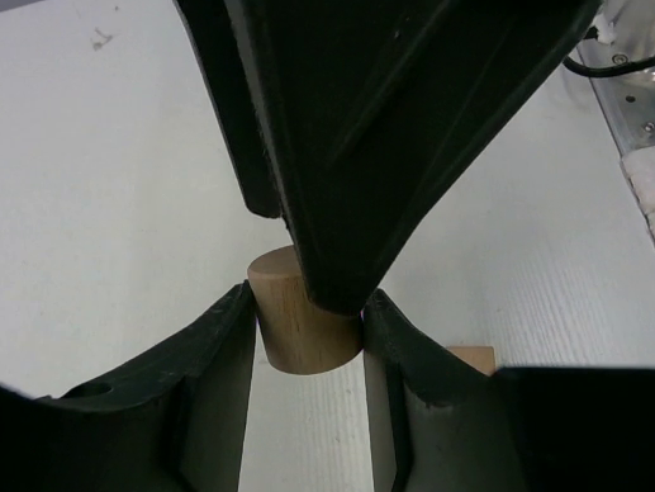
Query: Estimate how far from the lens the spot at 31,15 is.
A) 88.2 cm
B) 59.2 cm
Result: B) 59.2 cm
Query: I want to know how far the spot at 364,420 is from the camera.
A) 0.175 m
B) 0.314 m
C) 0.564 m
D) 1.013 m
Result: B) 0.314 m
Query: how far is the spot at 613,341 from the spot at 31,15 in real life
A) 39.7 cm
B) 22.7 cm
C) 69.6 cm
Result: C) 69.6 cm
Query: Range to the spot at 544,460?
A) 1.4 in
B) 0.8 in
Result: A) 1.4 in
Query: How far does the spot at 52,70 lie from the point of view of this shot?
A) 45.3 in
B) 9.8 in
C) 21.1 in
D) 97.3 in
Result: C) 21.1 in
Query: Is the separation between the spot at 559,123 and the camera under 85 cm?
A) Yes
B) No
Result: A) Yes
